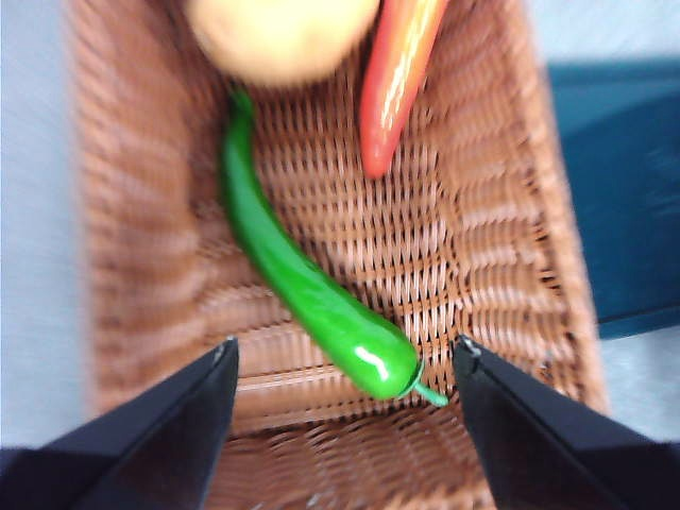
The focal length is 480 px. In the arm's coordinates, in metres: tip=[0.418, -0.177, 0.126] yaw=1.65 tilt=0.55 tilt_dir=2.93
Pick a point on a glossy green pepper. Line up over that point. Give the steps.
Glossy green pepper: pixel (308, 287)
Spot straight below the gripper: (315, 346)
Error right in the image ≈ -0.003 m
Error up in the image ≈ 0.026 m
Image right, in the arm's axes = (cos(yaw), sin(yaw)) = (cos(1.65), sin(1.65)) = (-0.079, 0.997)
Image up, in the arm's axes = (-sin(yaw), cos(yaw)) = (-0.997, -0.079)
Move = error right × image right + error up × image up = -0.003 × (-0.079, 0.997) + 0.026 × (-0.997, -0.079) = (-0.026, -0.005) m
Goal = tip + move = (0.418, -0.177) + (-0.026, -0.005) = (0.392, -0.182) m
Distance to move = √((-0.026)² + (-0.005)²) = 0.026 m
Lined up before moving (within 0.02 m)? 0.026 ≥ 0.02, so no
